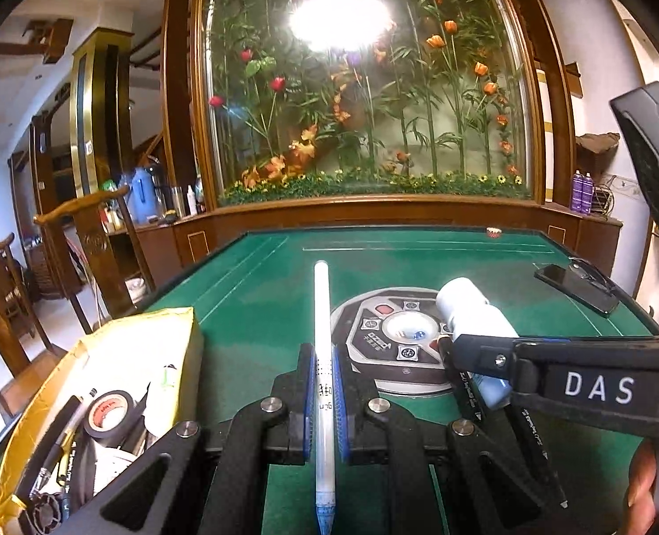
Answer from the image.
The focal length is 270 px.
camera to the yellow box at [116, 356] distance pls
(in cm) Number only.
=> 22.9
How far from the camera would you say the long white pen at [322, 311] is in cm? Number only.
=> 13.1
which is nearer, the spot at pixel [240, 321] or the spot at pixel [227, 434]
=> spot at pixel [227, 434]
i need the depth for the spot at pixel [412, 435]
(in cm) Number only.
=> 6.2
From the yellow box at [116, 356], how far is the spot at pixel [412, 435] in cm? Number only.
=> 31.9
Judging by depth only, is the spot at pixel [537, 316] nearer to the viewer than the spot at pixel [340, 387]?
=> no
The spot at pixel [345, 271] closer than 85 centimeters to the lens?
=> yes
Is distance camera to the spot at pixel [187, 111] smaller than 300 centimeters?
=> yes
